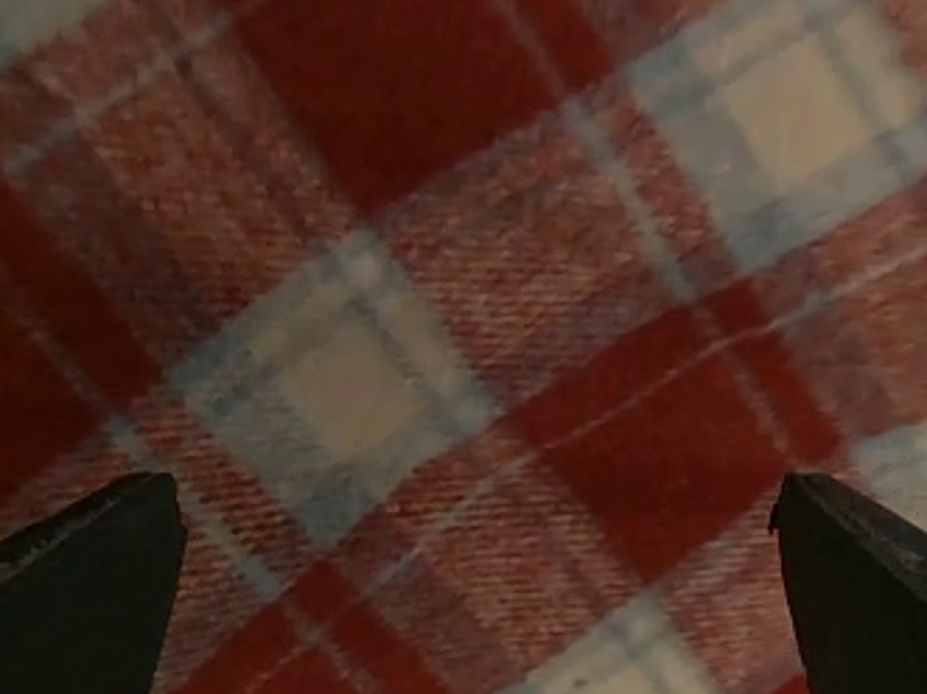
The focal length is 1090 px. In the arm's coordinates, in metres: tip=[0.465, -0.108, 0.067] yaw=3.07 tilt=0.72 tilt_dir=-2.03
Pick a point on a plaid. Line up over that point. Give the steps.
Plaid: pixel (491, 121)
Where the gripper would land: (400, 398)
Offset right in the image: about 0.017 m
Offset up in the image: about 0.047 m
Image right, in the arm's axes = (cos(yaw), sin(yaw)) = (cos(3.07), sin(3.07)) = (-0.997, 0.072)
Image up, in the arm's axes = (-sin(yaw), cos(yaw)) = (-0.072, -0.997)
Move = offset right * image right + offset up * image up = 0.017 * (-0.997, 0.072) + 0.047 * (-0.072, -0.997) = (-0.020, -0.046) m
Goal = tip + move = (0.465, -0.108) + (-0.020, -0.046) = (0.445, -0.154) m
Length of the move = sqrt((-0.020)^2 + (-0.046)^2) = 0.050 m
Lined up to begin with (within 0.02 m)? 0.050 >= 0.02, so no
